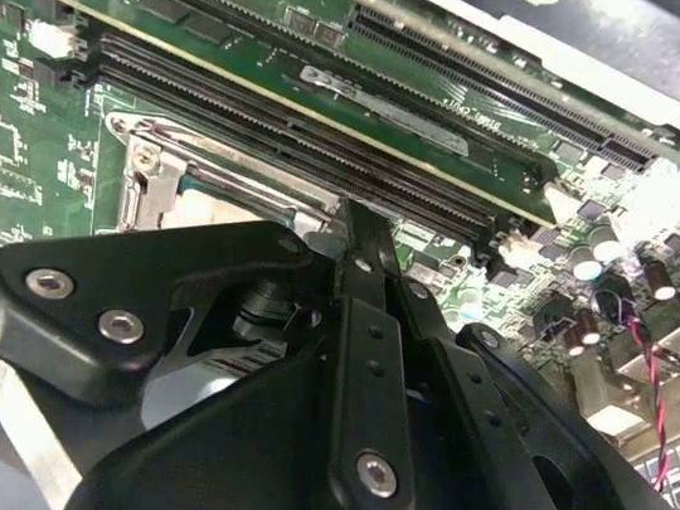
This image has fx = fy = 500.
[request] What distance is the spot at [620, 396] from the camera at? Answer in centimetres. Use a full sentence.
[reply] The distance between the lens and the spot at [620, 396] is 17.9cm.
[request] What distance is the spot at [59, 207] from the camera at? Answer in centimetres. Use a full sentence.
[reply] The distance between the lens and the spot at [59, 207] is 19.7cm.
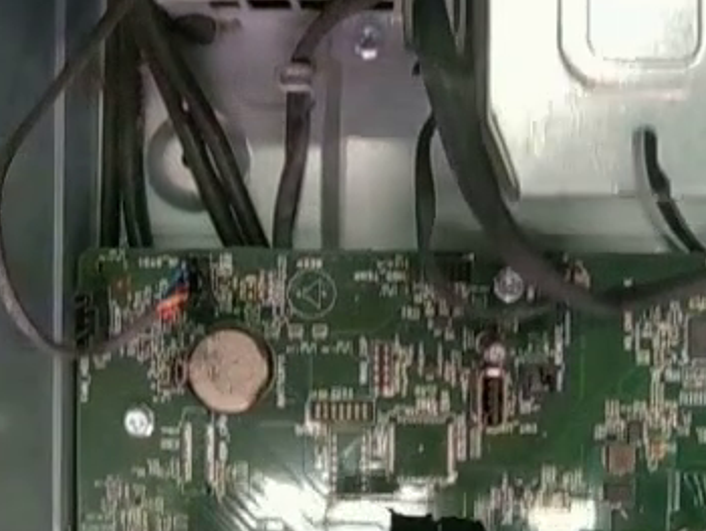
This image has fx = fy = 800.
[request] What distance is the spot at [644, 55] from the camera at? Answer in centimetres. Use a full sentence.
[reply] The distance between the lens and the spot at [644, 55] is 12.2cm.
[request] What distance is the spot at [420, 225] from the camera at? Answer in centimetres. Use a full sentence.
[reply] The distance between the lens and the spot at [420, 225] is 21.4cm.
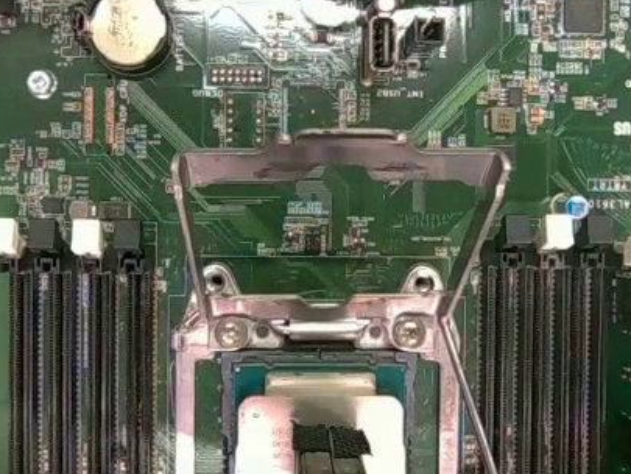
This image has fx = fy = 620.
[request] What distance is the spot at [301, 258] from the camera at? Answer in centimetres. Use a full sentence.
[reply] The distance between the lens and the spot at [301, 258] is 16.8cm.
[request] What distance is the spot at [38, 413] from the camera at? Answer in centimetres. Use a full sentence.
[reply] The distance between the lens and the spot at [38, 413] is 16.2cm.
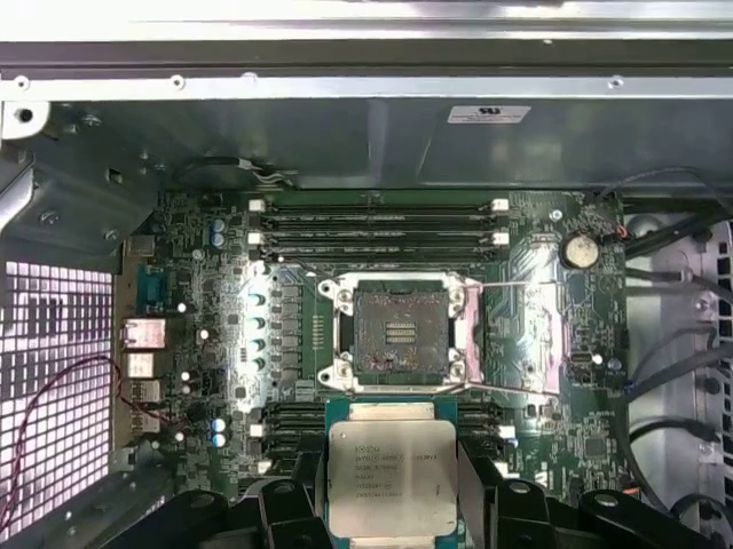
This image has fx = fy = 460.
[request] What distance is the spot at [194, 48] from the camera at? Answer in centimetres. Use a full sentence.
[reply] The distance between the lens and the spot at [194, 48] is 14.2cm.
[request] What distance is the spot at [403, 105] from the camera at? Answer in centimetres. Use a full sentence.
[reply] The distance between the lens and the spot at [403, 105] is 16.9cm.
